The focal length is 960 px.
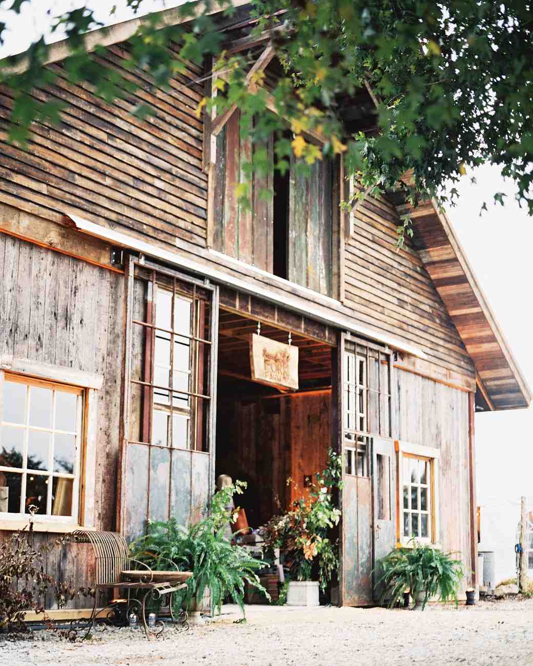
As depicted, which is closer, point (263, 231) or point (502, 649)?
point (502, 649)

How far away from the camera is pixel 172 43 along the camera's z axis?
10.2 metres

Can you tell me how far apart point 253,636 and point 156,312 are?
10.5 ft

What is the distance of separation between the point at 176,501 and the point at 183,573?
1353 millimetres

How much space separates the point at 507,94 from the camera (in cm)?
602

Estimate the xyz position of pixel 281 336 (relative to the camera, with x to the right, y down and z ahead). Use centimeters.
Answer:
(19, 4, 1212)

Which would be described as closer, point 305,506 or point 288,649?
point 288,649

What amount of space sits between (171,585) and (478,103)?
473 cm

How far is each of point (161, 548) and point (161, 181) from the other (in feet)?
11.9

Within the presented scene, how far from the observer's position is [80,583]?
824cm

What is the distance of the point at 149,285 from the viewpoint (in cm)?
931

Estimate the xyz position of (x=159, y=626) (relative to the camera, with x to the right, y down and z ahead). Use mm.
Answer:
(-947, 2591, 8438)

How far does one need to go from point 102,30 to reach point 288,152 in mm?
3537

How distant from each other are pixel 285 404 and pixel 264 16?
27.0ft

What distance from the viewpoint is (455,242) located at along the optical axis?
1402cm

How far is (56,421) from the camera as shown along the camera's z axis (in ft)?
27.6

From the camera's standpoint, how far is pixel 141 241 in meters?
9.20

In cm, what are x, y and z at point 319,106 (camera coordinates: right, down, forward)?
(70, -300, 1270)

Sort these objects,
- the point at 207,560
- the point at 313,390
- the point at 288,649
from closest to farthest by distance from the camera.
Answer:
1. the point at 288,649
2. the point at 207,560
3. the point at 313,390

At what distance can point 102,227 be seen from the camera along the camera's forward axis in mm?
8789

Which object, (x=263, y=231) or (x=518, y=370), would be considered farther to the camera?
(x=518, y=370)

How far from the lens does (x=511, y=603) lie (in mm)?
14242

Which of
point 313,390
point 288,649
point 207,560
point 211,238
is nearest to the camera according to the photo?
point 288,649
